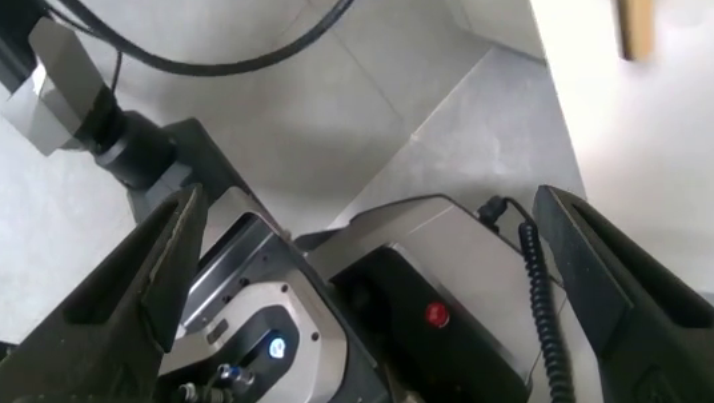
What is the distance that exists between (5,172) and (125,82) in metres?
0.221

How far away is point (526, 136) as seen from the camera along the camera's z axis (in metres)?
0.830

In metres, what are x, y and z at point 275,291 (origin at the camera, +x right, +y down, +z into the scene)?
(-0.091, 0.100, 0.481)

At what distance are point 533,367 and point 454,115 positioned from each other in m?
0.536

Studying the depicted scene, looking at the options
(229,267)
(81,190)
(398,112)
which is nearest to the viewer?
(229,267)

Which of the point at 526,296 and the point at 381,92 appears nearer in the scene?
the point at 526,296

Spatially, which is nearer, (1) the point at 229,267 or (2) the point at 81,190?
(1) the point at 229,267

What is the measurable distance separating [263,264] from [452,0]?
0.604 meters

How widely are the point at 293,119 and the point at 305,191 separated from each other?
0.180m

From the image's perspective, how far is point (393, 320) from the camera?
0.671 metres

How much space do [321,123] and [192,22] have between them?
30.3cm

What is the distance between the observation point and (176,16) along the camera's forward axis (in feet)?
2.127

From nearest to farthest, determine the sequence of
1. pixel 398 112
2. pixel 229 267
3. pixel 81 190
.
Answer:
pixel 229 267 → pixel 81 190 → pixel 398 112

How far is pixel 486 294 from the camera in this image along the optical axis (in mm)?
635

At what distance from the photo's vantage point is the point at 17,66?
431 mm

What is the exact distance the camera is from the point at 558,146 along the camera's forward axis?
790mm

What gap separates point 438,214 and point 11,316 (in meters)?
0.781

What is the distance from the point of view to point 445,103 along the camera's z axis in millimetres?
962

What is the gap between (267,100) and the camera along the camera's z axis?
79.2 cm

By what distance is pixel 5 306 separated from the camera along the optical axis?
0.744 meters

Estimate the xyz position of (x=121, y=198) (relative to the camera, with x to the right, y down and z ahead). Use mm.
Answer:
(-403, -6, 735)

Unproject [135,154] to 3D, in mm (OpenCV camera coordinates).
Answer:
(-300, -64, 580)
